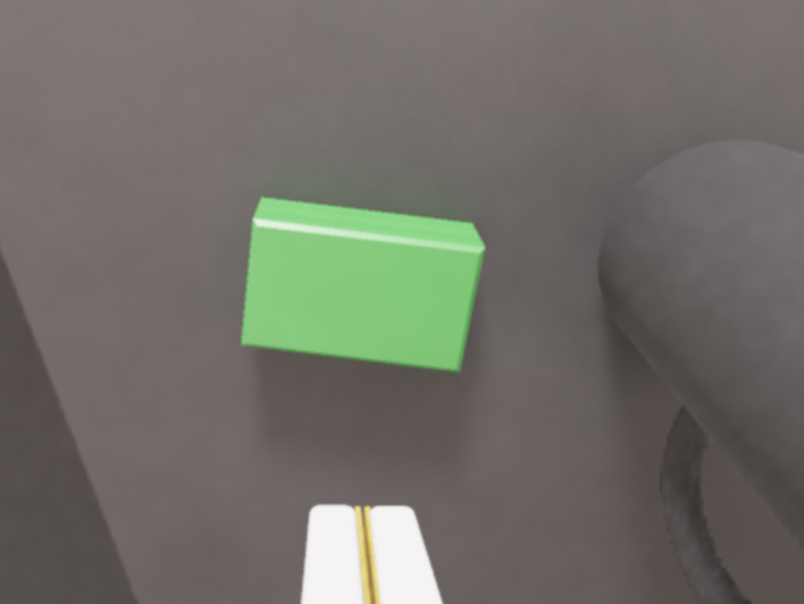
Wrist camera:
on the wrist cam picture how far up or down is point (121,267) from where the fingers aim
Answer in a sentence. Point (121,267) is 7 millimetres up.
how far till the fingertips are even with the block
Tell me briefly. Looks like 88 millimetres.
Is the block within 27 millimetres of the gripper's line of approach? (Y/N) Y
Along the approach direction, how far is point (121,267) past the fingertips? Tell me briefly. Around 115 millimetres forward.
